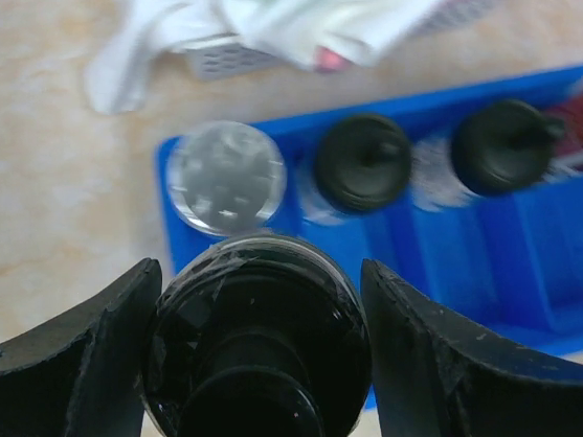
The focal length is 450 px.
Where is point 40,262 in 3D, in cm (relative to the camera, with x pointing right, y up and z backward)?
(-20.1, -3.6, -34.8)

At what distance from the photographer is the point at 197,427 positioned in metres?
0.076

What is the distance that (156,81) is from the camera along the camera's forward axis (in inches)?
14.81

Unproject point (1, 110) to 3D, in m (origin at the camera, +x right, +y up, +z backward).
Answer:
(-0.239, 0.089, -0.353)

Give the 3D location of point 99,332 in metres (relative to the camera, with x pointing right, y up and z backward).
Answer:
(-0.037, -0.022, -0.084)

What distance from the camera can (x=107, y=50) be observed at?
0.310 m

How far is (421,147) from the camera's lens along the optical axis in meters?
0.355

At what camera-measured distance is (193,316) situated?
0.334 ft

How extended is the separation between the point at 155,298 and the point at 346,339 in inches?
2.15

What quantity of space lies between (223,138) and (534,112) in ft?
0.664

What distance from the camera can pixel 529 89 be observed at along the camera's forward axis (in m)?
0.336

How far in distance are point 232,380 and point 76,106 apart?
355 mm

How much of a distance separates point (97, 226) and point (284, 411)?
0.324 meters

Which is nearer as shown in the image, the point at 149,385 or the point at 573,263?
the point at 149,385

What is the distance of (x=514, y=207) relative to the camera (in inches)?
14.03

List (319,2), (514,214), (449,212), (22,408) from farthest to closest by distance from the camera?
1. (449,212)
2. (514,214)
3. (319,2)
4. (22,408)

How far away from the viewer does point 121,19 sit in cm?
29.3

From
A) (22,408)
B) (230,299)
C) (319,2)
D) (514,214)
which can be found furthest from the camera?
(514,214)

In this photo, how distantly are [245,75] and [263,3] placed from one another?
11.1cm

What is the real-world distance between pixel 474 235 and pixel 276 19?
0.252m

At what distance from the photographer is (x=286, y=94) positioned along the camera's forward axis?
1.292 ft

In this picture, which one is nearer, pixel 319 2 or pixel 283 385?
pixel 283 385

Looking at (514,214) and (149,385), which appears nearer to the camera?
(149,385)
